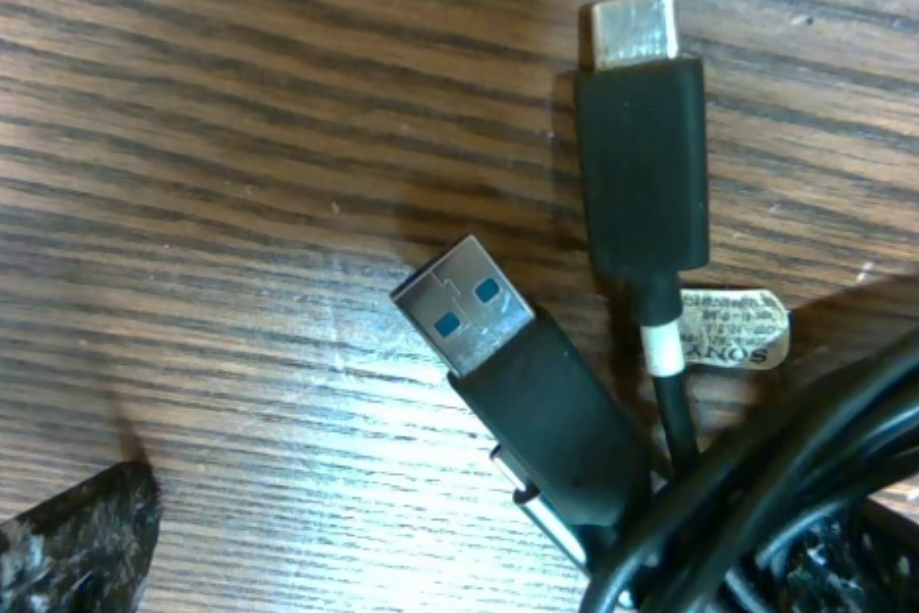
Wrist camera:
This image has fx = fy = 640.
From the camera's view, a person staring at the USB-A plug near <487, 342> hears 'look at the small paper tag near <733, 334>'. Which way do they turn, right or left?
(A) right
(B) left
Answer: A
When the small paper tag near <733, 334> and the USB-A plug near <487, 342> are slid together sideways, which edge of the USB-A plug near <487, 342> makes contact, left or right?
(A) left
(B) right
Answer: B
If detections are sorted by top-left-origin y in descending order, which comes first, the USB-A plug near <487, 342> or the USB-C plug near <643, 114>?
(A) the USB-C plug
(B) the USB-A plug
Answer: B
